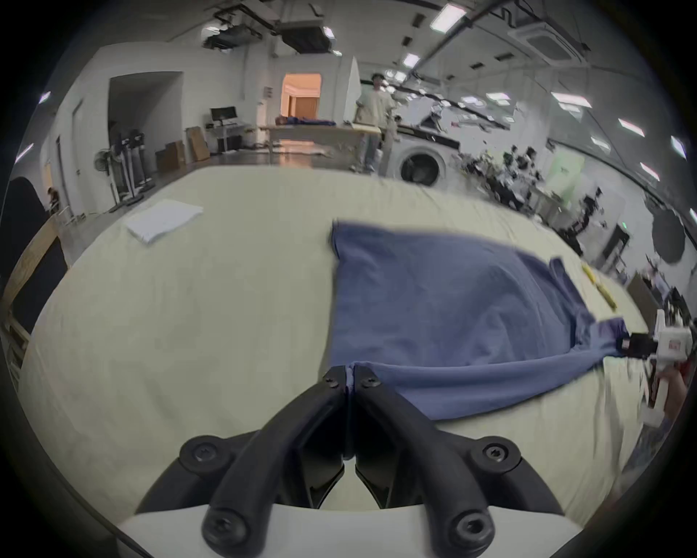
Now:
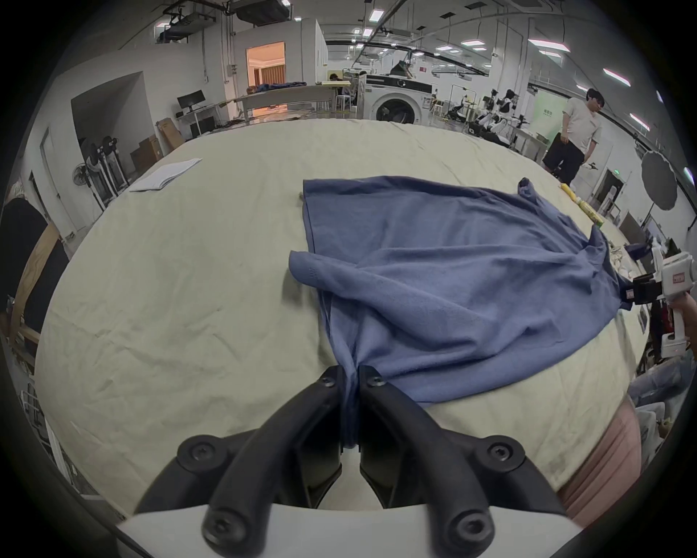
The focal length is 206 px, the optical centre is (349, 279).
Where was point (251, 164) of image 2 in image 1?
[255, 241]
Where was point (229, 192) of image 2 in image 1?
[220, 292]
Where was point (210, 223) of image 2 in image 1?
[191, 351]
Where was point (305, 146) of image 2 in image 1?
[326, 220]
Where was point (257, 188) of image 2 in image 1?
[256, 298]
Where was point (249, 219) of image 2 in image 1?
[242, 366]
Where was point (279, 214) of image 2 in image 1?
[282, 367]
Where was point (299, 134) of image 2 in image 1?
[321, 195]
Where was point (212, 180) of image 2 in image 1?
[204, 256]
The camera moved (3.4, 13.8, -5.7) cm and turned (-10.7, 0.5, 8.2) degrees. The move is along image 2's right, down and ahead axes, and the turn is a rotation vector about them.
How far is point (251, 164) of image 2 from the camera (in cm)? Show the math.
In image 1: (255, 241)
Lens distortion: too large to triangulate
Estimated depth ≈ 34.8 cm
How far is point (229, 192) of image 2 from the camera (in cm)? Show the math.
In image 1: (220, 292)
Lens distortion: too large to triangulate
Estimated depth ≈ 27.8 cm
